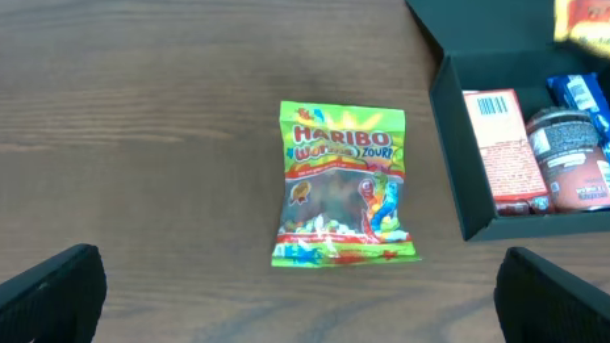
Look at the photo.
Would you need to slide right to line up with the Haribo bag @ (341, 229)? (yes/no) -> yes
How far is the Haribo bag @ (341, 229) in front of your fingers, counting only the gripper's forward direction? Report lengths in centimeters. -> 25.3 cm along the approach axis.
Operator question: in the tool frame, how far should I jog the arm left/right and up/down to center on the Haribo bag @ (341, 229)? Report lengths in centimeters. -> Move the gripper 4.4 cm right and 20.7 cm down.
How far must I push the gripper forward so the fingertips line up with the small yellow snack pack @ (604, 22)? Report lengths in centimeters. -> Around 30.2 cm to go.
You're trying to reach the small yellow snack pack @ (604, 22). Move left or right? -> Right, that's it.
